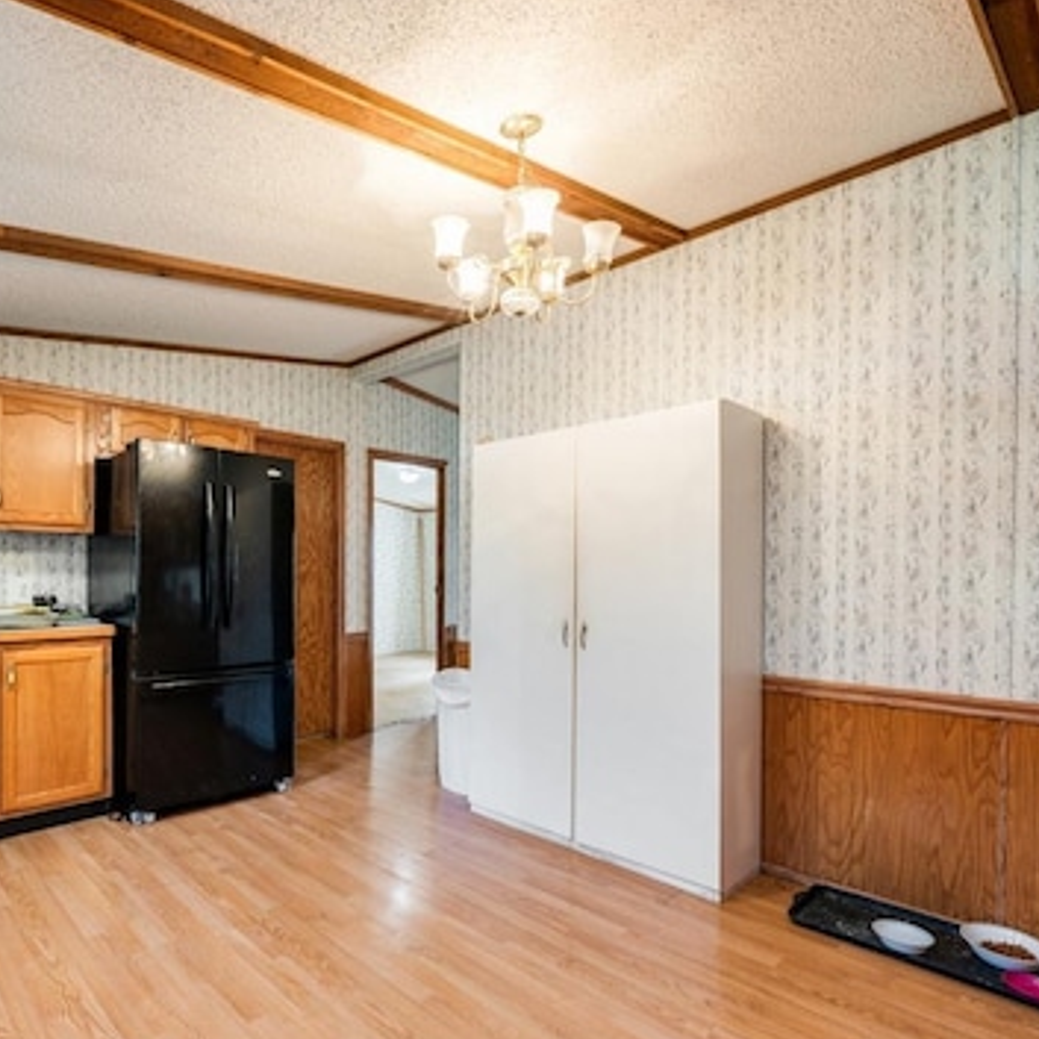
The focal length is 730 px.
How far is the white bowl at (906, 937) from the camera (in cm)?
228.9
